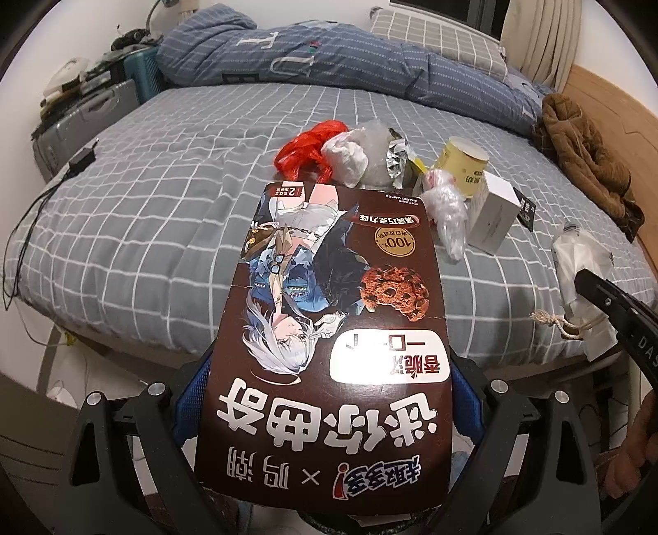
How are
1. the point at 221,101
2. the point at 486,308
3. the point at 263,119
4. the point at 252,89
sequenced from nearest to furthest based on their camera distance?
the point at 486,308
the point at 263,119
the point at 221,101
the point at 252,89

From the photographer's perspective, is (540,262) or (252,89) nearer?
(540,262)

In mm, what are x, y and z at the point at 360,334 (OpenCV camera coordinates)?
(12, 23, 87)

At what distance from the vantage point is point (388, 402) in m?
0.074

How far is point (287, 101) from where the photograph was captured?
1.801 ft

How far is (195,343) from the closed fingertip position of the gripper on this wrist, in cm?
14.8

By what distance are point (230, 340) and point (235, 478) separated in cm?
5.0

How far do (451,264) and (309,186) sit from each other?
0.165 metres

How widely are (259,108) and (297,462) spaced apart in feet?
2.147

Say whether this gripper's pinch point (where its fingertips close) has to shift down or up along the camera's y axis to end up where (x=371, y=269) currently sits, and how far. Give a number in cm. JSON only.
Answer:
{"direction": "up", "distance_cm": 3.5}

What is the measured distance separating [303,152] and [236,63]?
0.783m

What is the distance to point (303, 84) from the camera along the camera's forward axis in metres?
0.715

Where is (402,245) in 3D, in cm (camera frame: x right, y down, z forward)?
(3.4, -1.1, 11.1)

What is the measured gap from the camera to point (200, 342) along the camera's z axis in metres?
0.206

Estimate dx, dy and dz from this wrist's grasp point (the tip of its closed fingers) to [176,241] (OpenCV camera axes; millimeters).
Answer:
(-152, -64, 93)

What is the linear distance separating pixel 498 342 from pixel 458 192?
15.7 centimetres

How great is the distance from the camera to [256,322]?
89 millimetres

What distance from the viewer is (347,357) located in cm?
8.3

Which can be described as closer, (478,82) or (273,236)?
(273,236)

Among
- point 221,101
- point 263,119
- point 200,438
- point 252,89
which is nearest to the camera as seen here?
point 200,438

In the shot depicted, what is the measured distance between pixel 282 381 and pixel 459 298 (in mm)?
190

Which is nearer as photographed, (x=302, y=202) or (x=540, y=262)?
(x=302, y=202)

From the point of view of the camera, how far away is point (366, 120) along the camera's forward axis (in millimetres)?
486

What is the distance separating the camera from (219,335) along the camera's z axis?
8.6 centimetres

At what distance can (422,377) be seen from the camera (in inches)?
3.08

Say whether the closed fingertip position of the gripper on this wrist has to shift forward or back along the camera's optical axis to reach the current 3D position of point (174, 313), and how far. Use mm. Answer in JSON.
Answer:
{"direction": "forward", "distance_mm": 69}

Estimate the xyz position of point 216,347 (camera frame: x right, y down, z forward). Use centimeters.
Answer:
(-4.0, 2.8, 8.3)
